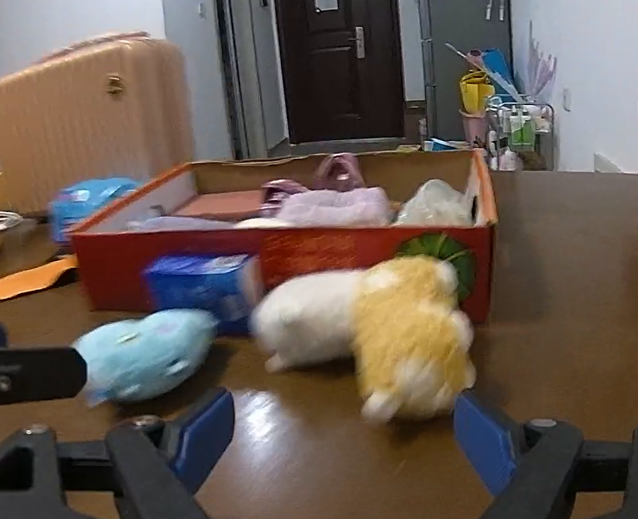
closest to lens, pixel (185,254) or the white plush near (306,325) = The white plush near (306,325).
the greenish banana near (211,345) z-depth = Not in view.
yellow plush (x, y) = (411,332)
